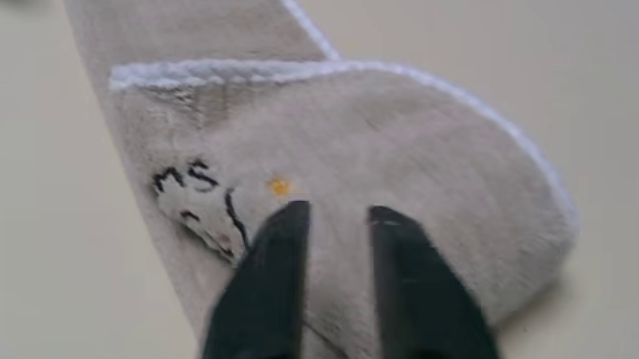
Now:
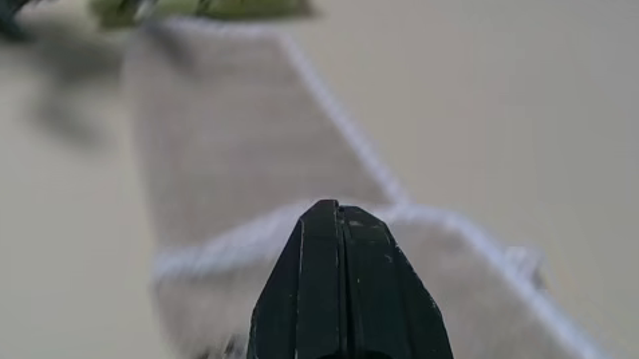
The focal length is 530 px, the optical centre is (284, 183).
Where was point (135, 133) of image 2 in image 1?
out of view
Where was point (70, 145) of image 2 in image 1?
out of view
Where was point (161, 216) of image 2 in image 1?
[99, 70]
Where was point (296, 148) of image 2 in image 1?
[236, 15]
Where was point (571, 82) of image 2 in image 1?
out of view
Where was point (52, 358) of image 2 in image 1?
out of view
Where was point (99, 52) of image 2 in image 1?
out of view
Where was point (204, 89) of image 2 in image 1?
out of view
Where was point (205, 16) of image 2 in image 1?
out of view
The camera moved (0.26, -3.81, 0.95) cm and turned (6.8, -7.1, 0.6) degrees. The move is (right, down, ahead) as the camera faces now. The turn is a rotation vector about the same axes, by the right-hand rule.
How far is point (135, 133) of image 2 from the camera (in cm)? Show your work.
Same point in image 1: out of view, so can't triangulate
Depth ~ 30.1 cm
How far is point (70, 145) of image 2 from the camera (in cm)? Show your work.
Same point in image 1: out of view, so can't triangulate
Depth ~ 29.5 cm
